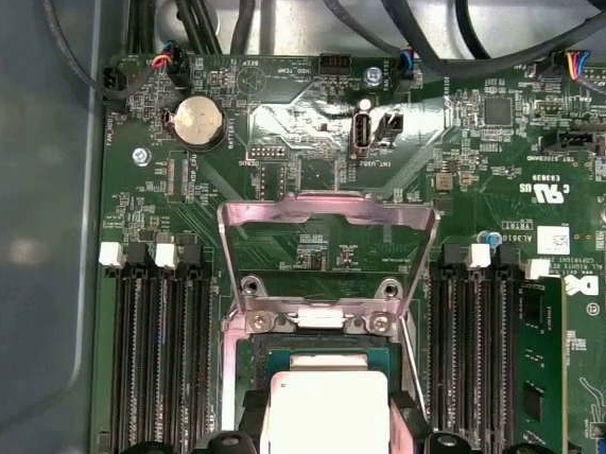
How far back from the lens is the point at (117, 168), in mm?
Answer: 172 mm.
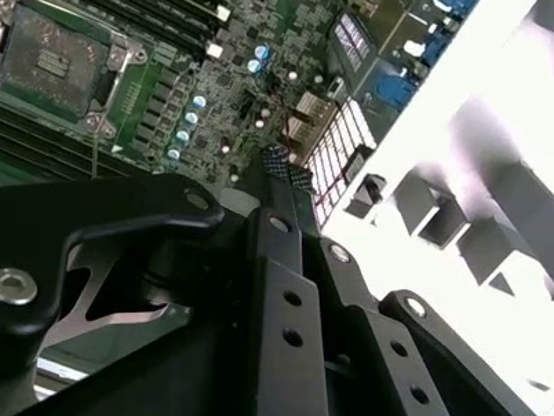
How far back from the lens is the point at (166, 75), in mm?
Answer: 334 mm.
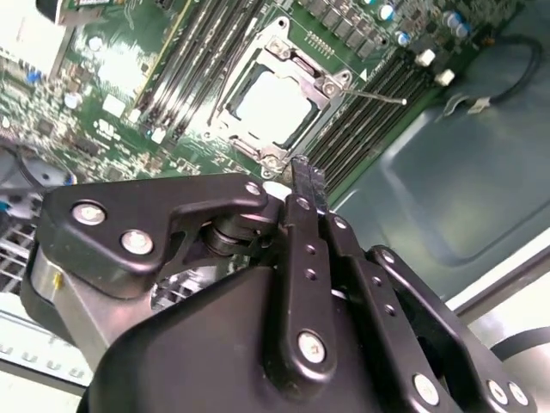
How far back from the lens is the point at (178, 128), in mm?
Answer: 253 mm.
